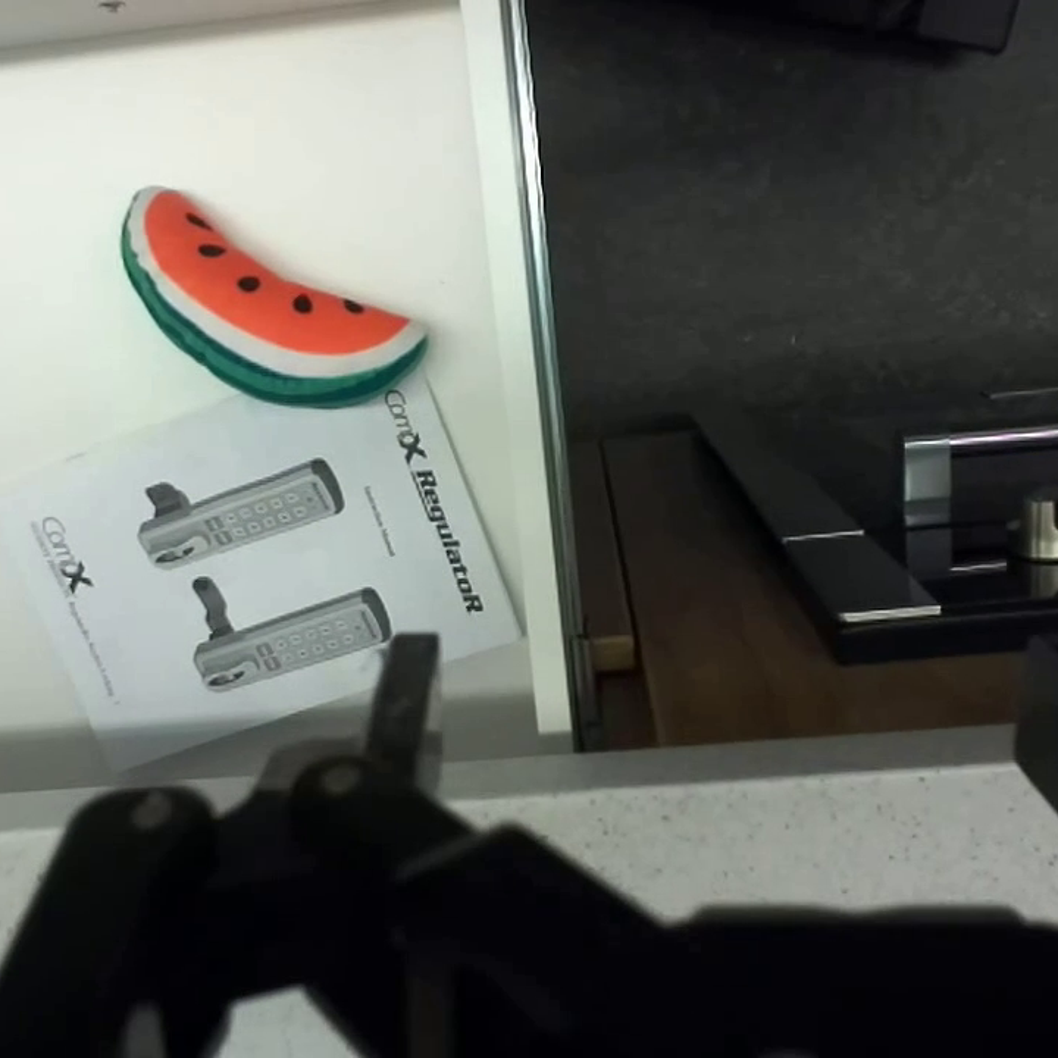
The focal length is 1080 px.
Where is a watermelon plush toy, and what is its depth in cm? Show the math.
Location: (307, 347)
Endpoints: (123, 244), (387, 388)
Span in the image = √((387 − 123)² + (388 − 244)²) = 301 px
True span ≈ 12.4 cm
Depth = focal length × true span / span in the image = 1080 × 12.4 / 301 = 44.5 cm
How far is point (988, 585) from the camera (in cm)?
50.4
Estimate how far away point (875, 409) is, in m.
1.18
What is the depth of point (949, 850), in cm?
35.0
